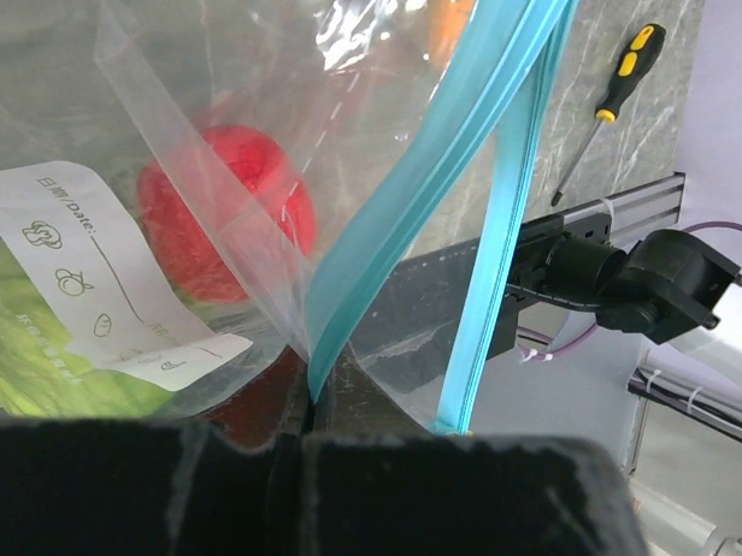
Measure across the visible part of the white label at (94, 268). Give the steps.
Real span: about 5.5 cm
Edges: (51, 308), (138, 228)
Apparent span = sqrt((138 - 51)^2 + (308 - 228)^2) = 118 px
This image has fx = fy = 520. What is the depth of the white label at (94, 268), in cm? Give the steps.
Depth = focal length * real span / apparent span = 520 * 5.5 / 118 = 24.2 cm
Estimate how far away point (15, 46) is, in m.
0.227
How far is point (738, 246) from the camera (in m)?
0.636
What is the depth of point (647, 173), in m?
0.616
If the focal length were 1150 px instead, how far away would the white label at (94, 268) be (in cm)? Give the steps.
Depth = focal length * real span / apparent span = 1150 * 5.5 / 118 = 53.6 cm
